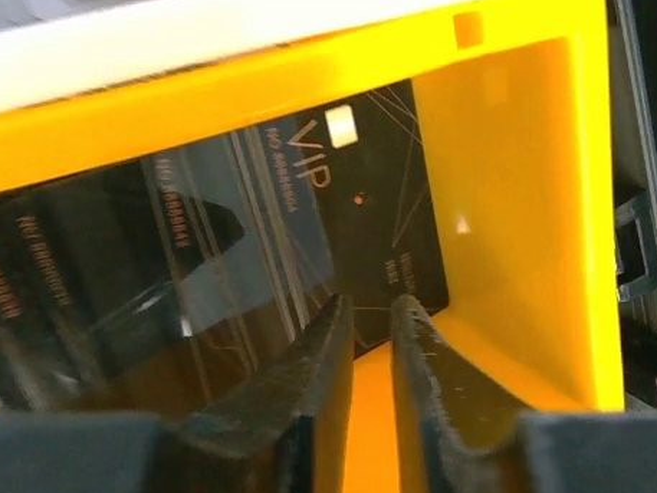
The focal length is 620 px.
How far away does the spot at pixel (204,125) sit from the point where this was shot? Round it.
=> 0.10 meters.
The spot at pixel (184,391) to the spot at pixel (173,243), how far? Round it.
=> 0.05 meters.
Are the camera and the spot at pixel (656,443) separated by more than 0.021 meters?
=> Yes.
